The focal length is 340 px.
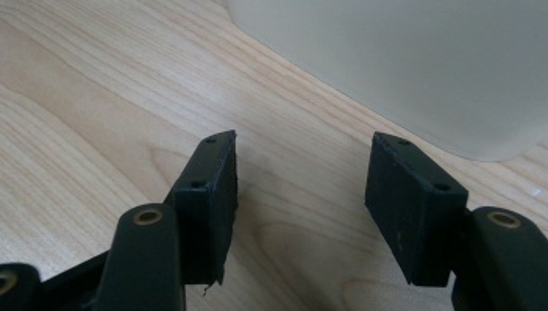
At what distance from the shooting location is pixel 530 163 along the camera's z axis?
117 millimetres

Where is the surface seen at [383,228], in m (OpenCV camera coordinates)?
(0.031, 0.021, 0.098)

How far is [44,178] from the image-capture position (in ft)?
0.37

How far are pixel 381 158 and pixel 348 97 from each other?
0.05m

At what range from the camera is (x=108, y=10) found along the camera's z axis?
0.504ft

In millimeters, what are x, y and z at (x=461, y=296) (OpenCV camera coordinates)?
(37, 28, 68)

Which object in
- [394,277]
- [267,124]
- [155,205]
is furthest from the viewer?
[267,124]

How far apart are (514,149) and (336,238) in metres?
0.07

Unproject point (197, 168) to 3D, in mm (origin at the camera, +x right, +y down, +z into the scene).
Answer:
(-17, 3, 75)

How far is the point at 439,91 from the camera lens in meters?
0.10

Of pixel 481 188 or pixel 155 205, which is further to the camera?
pixel 481 188

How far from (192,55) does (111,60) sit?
34 mm

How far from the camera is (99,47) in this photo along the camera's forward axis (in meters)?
0.14

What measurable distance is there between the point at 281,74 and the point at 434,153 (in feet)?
0.21

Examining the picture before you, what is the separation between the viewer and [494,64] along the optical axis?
87 millimetres

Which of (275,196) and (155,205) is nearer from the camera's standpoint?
(155,205)

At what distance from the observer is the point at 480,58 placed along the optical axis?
88mm

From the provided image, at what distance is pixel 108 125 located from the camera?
0.12 m

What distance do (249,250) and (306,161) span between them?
3.5cm

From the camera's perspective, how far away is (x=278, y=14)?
124mm

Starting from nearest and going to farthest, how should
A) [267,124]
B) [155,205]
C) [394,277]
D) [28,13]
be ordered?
1. [155,205]
2. [394,277]
3. [267,124]
4. [28,13]

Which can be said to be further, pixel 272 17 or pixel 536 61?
pixel 272 17

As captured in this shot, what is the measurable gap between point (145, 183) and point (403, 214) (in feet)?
0.26
